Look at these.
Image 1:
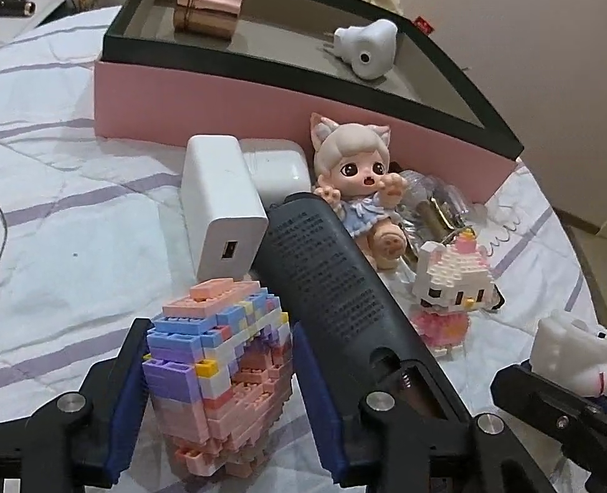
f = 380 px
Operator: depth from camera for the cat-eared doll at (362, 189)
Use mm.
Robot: About 184 mm.
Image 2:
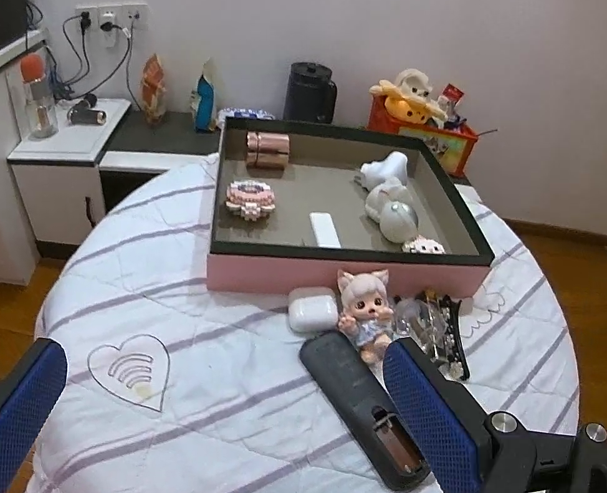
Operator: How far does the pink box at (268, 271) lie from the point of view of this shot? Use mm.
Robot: Estimated at 329 mm.
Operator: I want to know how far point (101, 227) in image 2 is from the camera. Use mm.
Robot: I'd estimate 368 mm.
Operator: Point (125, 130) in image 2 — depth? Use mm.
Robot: I'd estimate 1076 mm.
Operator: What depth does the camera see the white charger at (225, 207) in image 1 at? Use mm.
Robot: The camera is 137 mm from the white charger at (225, 207) in image 1.
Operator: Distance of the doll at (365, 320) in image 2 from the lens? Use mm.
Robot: Around 320 mm.
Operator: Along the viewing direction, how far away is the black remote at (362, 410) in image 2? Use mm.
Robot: Maybe 269 mm.
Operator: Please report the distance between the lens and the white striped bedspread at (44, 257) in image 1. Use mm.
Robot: The depth is 127 mm.
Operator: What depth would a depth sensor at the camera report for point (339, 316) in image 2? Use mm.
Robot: I'd say 332 mm.
